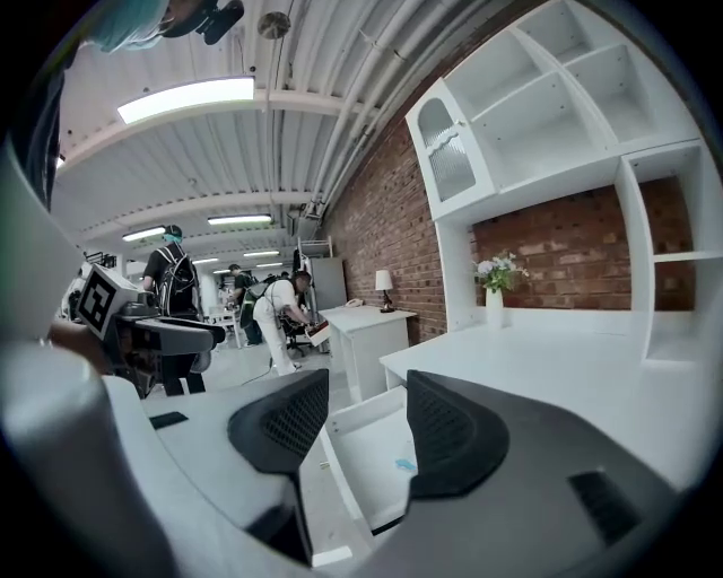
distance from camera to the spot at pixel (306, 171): 2.305 m
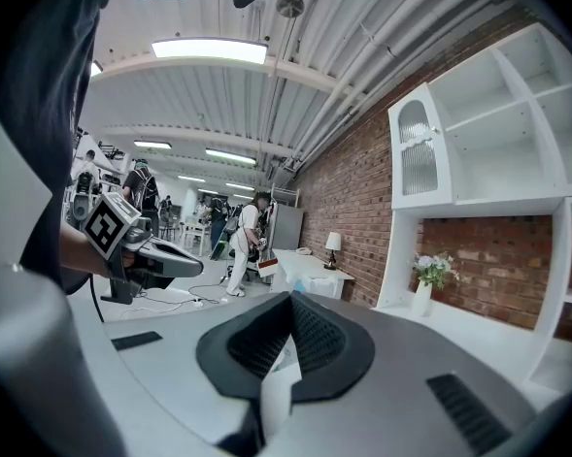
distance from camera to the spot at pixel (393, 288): 0.637 m
